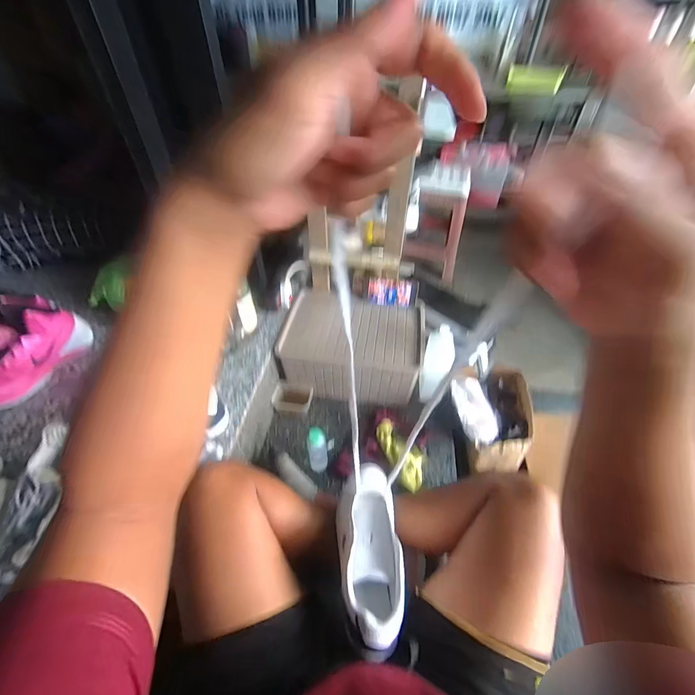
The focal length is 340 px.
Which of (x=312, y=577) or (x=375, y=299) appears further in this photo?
(x=375, y=299)

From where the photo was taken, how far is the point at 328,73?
134mm

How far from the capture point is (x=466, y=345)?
103.9 centimetres

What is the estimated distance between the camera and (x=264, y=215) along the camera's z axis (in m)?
0.193

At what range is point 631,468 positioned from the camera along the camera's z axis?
0.243 metres

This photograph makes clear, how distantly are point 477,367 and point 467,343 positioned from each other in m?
0.085

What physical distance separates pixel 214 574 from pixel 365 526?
24.9cm

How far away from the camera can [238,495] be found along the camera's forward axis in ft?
1.818

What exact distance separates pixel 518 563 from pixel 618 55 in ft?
1.978

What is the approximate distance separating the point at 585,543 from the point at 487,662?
1.080ft

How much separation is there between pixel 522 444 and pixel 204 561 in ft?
2.460

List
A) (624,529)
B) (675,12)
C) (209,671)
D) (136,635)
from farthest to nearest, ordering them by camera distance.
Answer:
(675,12)
(209,671)
(624,529)
(136,635)

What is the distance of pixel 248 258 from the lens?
225 mm

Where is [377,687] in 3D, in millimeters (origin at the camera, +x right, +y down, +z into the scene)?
(33, 374, 369)

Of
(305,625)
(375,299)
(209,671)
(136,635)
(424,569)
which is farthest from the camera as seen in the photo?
(375,299)

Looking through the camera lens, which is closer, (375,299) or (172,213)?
(172,213)

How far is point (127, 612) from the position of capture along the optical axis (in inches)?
8.24

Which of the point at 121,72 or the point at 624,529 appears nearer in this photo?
the point at 624,529

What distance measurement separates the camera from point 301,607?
1.695 ft

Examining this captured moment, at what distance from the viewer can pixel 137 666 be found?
7.99 inches

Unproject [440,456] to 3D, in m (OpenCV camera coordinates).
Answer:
(0.242, 0.285, 0.873)

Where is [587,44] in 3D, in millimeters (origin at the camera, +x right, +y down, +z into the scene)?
(84, -106, 118)

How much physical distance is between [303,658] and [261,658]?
60 mm
